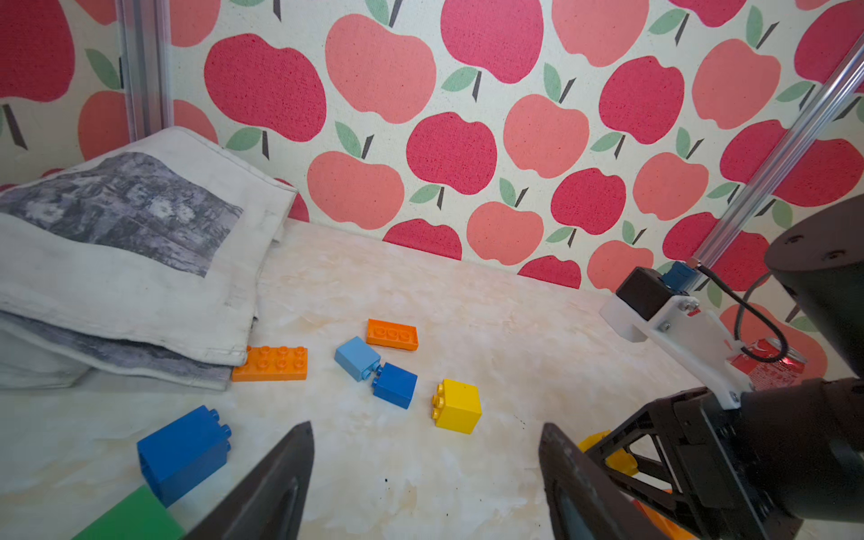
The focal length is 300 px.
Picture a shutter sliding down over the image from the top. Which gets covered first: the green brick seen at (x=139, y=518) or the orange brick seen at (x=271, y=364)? the orange brick
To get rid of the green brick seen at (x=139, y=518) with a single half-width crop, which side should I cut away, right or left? left
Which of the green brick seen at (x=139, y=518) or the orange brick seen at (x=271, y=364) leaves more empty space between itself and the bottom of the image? the orange brick
